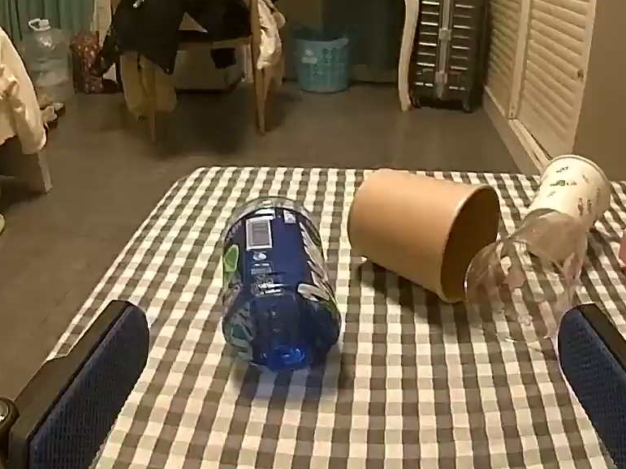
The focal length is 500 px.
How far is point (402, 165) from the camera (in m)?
1.845
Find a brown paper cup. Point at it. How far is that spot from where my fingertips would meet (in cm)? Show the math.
Where the fingertips would meet: pixel (354, 294), depth ≈ 13.1 cm
Brown paper cup: pixel (418, 225), depth ≈ 32.9 cm
Forward = object depth − fingertip depth = 32.9 − 13.1 = 19.8 cm
Right of the fingertips ≈ 4.2 cm
Down from the fingertips ≈ 0.6 cm
Distance = √(forward² + right² + down²) = √(19.8² + 4.2² + 0.6²) = 20.2 cm
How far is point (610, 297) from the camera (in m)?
0.352
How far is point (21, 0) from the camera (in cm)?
282.2
